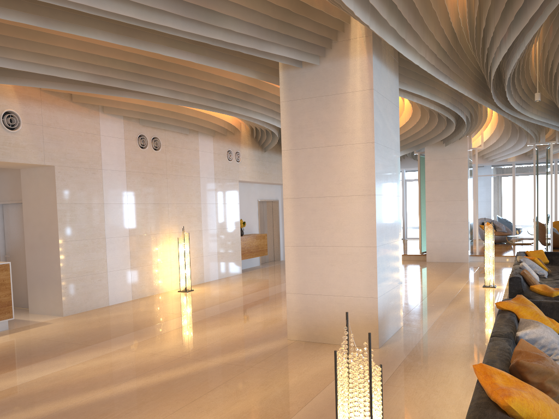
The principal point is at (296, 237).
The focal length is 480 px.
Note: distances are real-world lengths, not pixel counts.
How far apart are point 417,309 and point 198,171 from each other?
6.41 meters

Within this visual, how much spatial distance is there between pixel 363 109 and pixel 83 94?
5.32 m

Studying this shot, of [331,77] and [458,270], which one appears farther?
[458,270]

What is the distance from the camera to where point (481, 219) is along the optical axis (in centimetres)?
1934

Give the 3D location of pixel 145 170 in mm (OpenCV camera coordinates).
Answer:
(-3167, -1407, 10168)

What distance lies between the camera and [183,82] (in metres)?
7.26

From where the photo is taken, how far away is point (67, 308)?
8.45 meters

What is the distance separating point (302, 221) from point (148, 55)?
3.04 meters

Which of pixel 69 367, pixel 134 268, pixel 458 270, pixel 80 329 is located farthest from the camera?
pixel 458 270

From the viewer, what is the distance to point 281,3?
5.02 metres

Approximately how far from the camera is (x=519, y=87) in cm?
866

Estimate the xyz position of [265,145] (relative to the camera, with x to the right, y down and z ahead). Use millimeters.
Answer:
(-889, -2653, 14029)

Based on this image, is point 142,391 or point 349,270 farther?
point 349,270

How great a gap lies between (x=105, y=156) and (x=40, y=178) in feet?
4.10

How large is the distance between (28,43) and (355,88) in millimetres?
3864

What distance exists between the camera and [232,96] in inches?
330

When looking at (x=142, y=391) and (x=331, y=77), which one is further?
(x=331, y=77)

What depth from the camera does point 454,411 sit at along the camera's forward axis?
13.3 ft

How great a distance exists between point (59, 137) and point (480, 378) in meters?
7.87

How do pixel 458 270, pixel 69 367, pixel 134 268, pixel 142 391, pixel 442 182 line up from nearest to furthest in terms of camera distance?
pixel 142 391, pixel 69 367, pixel 134 268, pixel 458 270, pixel 442 182

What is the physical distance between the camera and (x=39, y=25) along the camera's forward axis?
452 cm

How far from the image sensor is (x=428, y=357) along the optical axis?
5.50m

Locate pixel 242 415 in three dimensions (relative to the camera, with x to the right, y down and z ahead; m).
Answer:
(-0.45, 1.51, 4.08)
